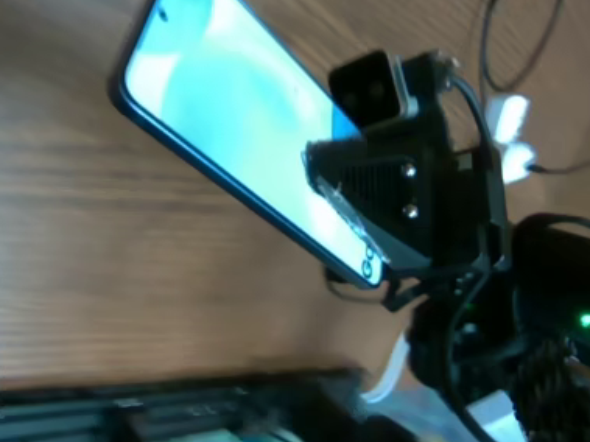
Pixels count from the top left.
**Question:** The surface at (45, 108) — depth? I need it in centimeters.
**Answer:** 29.7 centimeters

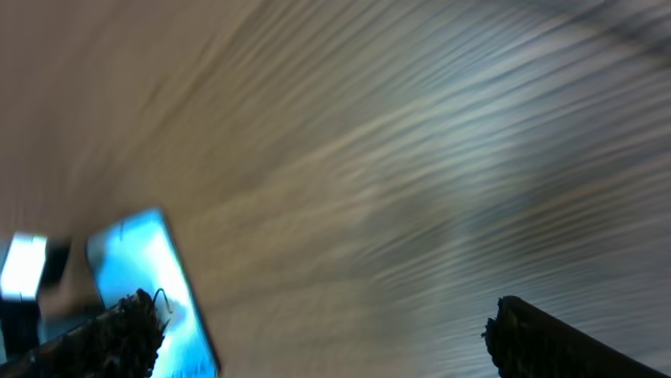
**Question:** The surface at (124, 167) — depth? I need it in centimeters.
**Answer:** 33.2 centimeters

